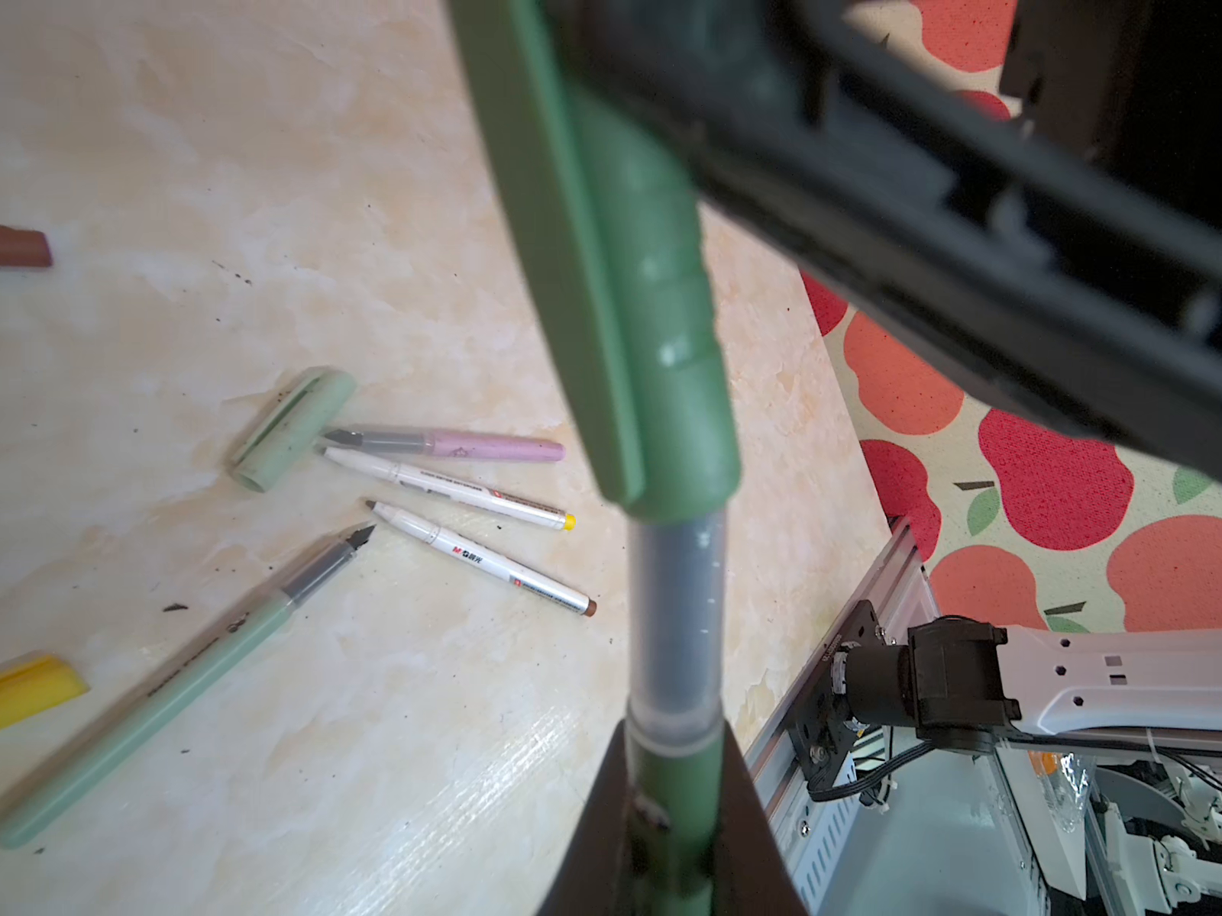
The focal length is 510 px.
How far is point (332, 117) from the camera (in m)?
0.266
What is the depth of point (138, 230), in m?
0.199
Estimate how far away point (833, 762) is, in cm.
43.0
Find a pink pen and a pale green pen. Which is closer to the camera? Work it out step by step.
Pink pen: pixel (444, 443), depth: about 25.9 cm
Pale green pen: pixel (98, 758), depth: about 15.6 cm
Depths: 15.6 < 25.9
Closer to the camera: pale green pen
